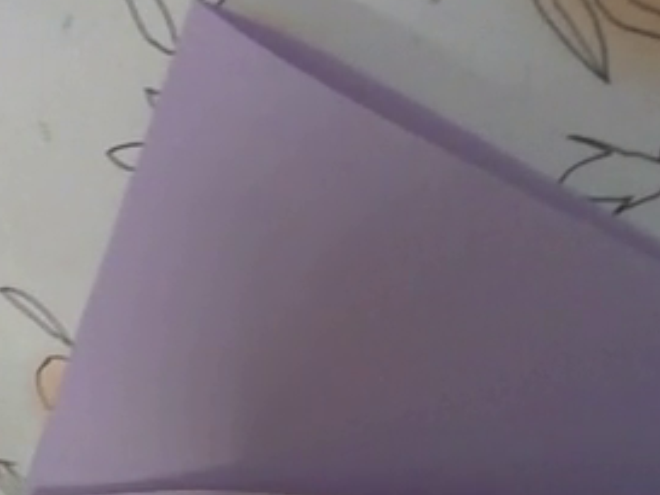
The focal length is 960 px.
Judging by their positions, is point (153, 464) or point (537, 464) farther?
point (153, 464)

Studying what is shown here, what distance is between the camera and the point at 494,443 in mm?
82

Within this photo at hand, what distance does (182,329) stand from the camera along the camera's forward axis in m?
0.096

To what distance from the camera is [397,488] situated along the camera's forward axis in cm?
8.7

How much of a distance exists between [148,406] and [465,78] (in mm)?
48

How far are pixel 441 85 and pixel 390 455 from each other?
33 mm

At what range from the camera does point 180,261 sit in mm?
94

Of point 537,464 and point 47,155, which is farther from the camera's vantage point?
point 47,155

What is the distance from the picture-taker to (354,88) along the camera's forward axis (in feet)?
0.272

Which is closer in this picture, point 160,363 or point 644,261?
point 644,261

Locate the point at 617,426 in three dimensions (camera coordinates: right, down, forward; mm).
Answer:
(22, 14, 77)

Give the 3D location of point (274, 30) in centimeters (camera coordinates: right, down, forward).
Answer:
(-0.5, -1.9, 8.5)

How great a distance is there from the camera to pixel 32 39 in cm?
9.8

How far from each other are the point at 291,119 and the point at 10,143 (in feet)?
0.120

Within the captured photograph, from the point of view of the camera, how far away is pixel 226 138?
3.50 inches

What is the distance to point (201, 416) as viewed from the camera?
3.79 inches

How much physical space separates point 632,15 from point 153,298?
0.052 metres

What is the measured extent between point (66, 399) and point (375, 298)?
43 mm

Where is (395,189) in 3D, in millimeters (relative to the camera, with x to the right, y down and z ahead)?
(5, -5, 82)

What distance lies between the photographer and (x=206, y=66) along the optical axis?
3.48 inches
